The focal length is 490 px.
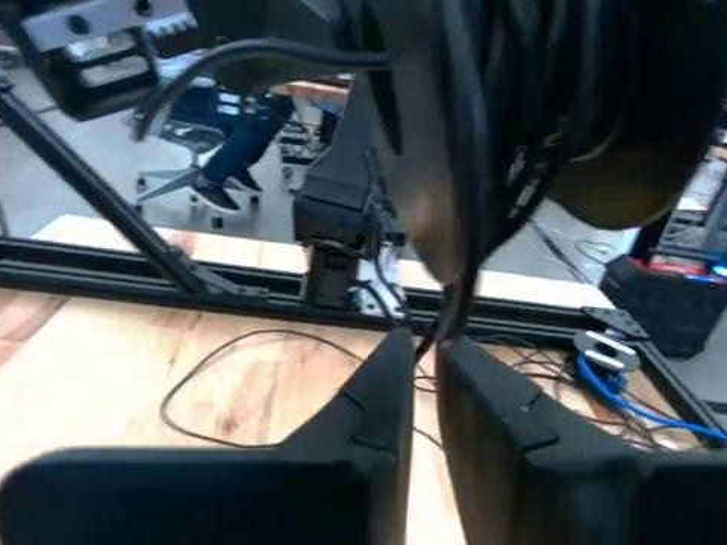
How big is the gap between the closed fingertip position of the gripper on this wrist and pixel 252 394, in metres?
0.344

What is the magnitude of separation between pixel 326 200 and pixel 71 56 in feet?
1.012

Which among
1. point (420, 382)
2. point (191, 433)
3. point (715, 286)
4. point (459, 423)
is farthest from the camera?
point (715, 286)

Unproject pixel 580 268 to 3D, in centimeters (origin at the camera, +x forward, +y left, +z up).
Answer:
(291.7, -131.6, 2.3)

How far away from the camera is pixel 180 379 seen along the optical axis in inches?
16.80

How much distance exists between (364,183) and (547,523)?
42.8 centimetres

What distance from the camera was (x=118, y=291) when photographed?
1.669 ft

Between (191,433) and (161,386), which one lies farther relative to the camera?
(161,386)

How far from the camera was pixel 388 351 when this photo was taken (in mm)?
89

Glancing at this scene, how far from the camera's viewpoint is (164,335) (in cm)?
47.4

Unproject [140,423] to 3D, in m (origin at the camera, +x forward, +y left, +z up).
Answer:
(0.377, 0.170, -0.115)

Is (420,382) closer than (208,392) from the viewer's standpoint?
No

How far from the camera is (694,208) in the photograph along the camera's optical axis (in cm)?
338.4

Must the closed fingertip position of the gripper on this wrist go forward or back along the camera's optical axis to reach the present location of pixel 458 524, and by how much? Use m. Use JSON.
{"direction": "forward", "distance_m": 0.232}

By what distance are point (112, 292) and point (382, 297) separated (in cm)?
28.0

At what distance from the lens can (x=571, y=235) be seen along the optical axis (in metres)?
3.395

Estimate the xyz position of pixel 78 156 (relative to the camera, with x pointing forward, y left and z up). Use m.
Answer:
(0.454, 0.261, 0.106)

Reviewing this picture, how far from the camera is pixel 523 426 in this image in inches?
2.49

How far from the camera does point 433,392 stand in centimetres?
45.9

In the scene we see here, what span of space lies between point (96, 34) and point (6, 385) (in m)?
0.342

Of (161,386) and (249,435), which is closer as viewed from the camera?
(249,435)

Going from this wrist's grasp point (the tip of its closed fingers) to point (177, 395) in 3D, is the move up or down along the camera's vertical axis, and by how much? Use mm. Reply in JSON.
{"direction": "down", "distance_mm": 84}

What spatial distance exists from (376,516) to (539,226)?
3674mm

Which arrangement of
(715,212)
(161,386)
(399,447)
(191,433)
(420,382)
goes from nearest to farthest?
(399,447), (191,433), (161,386), (420,382), (715,212)

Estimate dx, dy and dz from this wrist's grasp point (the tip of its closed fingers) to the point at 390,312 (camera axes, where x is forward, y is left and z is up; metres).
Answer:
(0.423, -0.015, -0.025)

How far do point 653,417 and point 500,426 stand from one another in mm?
482

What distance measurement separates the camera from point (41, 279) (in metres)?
0.500
